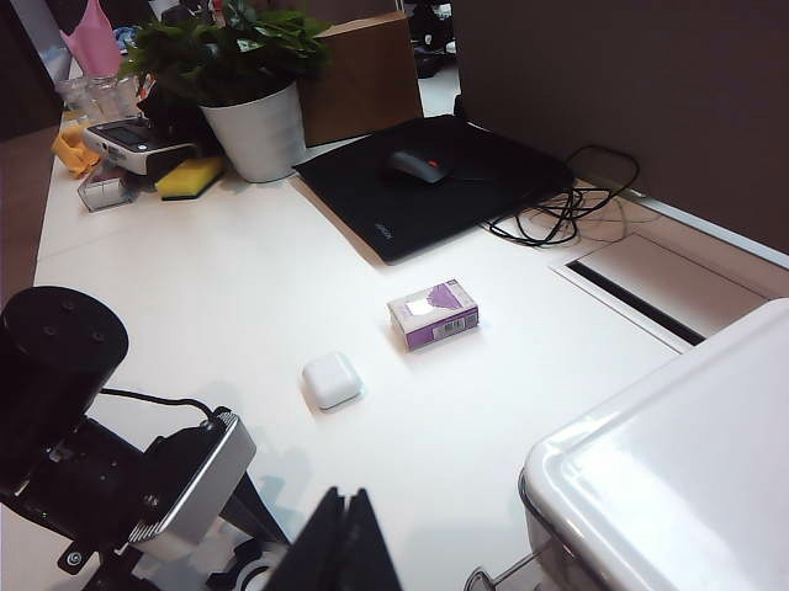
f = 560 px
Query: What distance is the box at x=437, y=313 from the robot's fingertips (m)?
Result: 0.432 metres
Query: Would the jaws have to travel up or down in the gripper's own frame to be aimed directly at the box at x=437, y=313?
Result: down
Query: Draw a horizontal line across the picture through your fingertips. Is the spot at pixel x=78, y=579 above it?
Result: no
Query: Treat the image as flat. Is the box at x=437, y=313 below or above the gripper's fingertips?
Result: above
